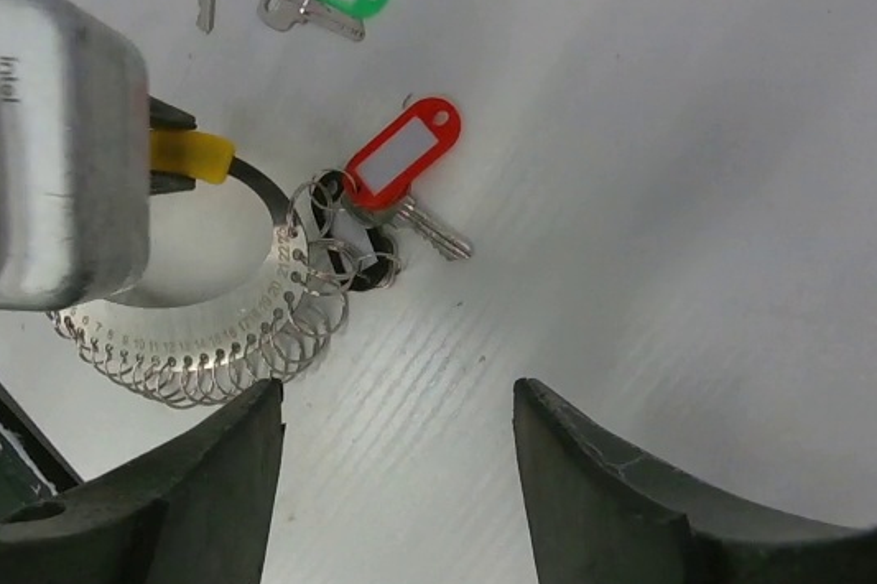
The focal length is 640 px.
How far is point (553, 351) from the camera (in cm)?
20.9
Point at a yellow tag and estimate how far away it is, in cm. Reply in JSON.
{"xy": [196, 155], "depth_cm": 22.6}
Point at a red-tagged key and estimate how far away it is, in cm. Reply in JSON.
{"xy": [382, 171], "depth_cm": 23.3}
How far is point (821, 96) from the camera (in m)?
0.18
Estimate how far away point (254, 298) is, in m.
0.24
